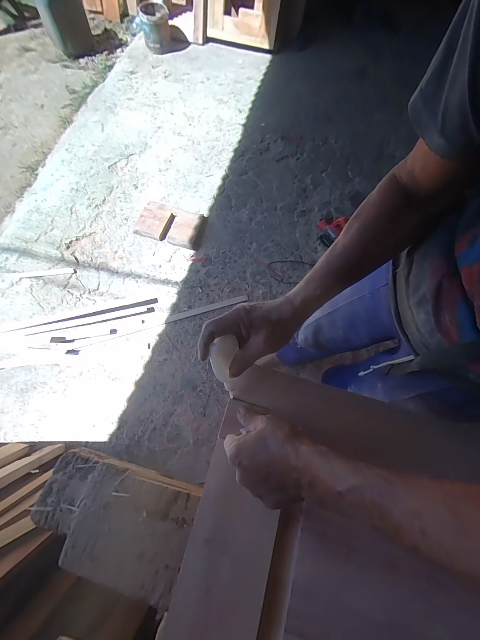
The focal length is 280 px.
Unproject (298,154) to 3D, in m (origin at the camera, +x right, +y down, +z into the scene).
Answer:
(0.343, -0.974, 1.617)

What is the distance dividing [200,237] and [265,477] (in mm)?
1238

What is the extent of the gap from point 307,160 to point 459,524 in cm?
178.2

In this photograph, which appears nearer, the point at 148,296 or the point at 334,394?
the point at 334,394

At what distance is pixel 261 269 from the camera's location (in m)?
1.341

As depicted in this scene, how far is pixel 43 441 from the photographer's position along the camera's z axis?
1049 mm

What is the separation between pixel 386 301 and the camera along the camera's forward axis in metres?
0.467

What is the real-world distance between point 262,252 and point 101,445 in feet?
3.577

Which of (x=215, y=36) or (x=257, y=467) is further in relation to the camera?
(x=215, y=36)

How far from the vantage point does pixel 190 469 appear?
1015 millimetres

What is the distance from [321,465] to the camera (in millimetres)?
266

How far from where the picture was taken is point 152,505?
1.317 ft

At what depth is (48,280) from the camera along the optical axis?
1.278 metres

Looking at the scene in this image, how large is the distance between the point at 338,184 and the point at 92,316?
1451 mm

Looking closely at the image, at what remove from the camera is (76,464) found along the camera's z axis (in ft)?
1.514

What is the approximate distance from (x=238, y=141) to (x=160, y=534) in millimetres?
1807

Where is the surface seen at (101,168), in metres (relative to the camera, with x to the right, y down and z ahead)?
(-0.745, -0.814, 1.482)

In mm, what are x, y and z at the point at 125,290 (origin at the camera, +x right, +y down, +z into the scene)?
(-543, -139, 1300)

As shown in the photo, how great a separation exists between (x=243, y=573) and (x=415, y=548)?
224 mm

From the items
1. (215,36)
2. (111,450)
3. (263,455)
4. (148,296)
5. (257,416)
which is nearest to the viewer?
(263,455)

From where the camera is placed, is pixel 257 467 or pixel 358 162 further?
pixel 358 162

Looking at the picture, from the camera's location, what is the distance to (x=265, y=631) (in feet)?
1.035

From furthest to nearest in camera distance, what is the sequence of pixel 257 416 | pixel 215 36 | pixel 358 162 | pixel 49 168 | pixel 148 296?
pixel 215 36, pixel 358 162, pixel 49 168, pixel 148 296, pixel 257 416
